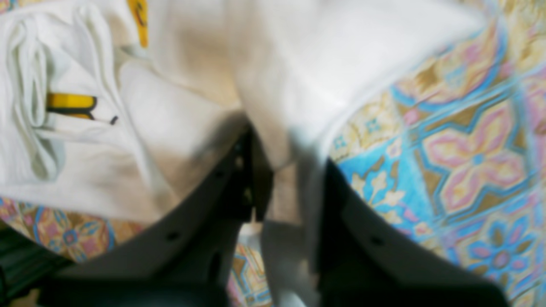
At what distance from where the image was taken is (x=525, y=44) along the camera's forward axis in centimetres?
16.8

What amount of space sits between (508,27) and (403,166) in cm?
12.4

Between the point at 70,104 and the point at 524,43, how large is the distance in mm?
334

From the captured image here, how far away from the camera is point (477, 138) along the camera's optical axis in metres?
0.18

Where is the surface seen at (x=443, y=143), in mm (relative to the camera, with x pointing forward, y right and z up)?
(185, 136, 9)

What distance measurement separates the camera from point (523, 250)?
0.19 meters

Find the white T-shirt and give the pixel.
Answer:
(320, 63)

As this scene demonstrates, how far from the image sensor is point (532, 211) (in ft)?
0.61

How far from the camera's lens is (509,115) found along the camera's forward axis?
0.581 feet

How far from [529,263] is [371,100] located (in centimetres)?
19.5

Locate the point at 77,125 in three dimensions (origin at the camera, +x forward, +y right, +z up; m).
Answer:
(0.169, -0.142, 0.021)

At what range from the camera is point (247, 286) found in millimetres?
219

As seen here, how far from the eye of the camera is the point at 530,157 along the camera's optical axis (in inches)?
7.13

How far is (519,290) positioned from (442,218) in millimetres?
97

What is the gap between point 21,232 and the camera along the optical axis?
23.8 centimetres
